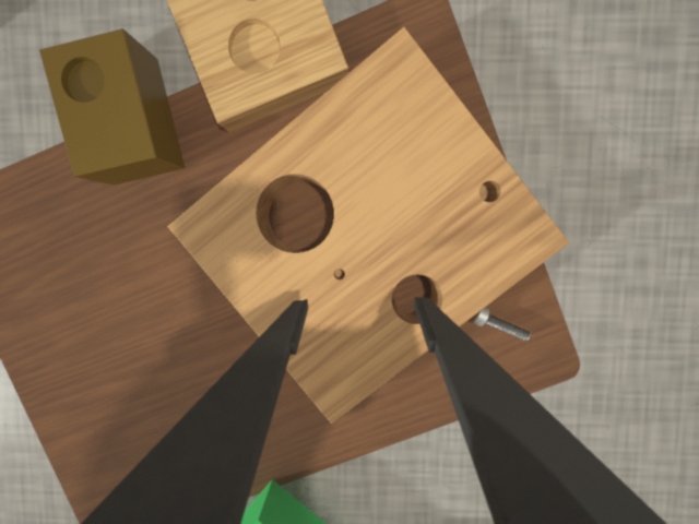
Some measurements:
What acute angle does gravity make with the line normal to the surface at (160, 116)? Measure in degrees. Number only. 90
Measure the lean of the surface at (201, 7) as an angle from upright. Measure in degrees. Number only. 90
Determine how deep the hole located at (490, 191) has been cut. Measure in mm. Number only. 14
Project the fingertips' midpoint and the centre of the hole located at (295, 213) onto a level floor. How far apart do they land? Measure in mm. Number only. 51
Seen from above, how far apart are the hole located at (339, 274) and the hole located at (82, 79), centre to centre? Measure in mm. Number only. 156
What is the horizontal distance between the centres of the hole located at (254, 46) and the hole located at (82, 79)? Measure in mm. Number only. 83
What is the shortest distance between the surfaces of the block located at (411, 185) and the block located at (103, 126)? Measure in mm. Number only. 28
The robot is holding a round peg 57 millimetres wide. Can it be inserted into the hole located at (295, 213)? No.
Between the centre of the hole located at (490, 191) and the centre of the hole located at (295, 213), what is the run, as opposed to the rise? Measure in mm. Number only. 97
